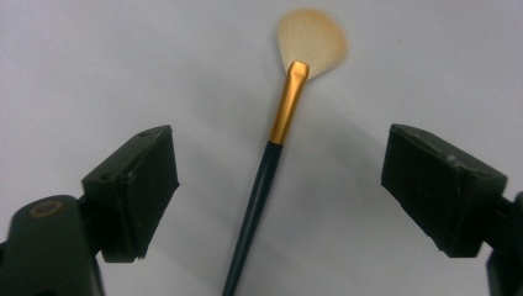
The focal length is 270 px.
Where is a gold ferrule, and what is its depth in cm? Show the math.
Pixel: (299, 68)
Edge pixels: (278, 143), (301, 62)
Apparent size = √((301 - 278)² + (143 - 62)²) = 84 px
Real size ≈ 3.5 cm
Depth = focal length × real size / apparent size = 270 × 3.5 / 84 = 11.2 cm
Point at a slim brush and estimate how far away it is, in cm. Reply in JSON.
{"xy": [311, 40], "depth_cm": 11.0}
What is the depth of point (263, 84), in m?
0.120
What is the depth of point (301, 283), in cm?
13.5
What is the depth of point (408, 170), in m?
0.085
